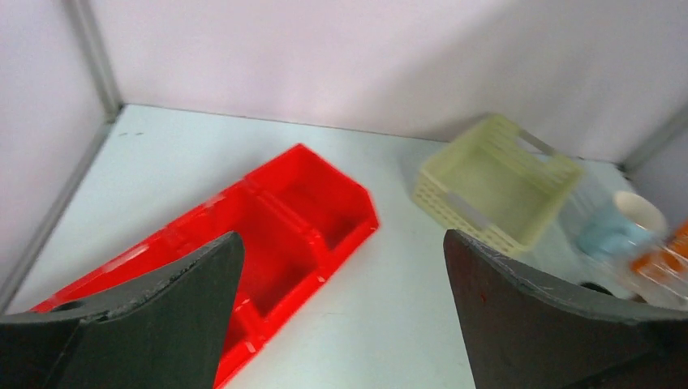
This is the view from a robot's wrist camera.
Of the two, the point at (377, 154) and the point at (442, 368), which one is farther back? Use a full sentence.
Looking at the point at (377, 154) and the point at (442, 368), the one further back is the point at (377, 154).

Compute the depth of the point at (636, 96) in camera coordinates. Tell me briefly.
The point at (636, 96) is at a depth of 73.9 cm.

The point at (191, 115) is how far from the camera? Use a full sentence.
The estimated depth of the point at (191, 115) from the camera is 67.3 cm.

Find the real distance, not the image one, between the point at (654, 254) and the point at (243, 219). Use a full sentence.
distance from the point at (654, 254) to the point at (243, 219) is roughly 68.5 cm

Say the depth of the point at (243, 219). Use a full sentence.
Along the camera's viewing axis, the point at (243, 219) is 52.5 cm out.

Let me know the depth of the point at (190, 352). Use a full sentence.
From where the picture was taken, the point at (190, 352) is about 9.9 cm away.

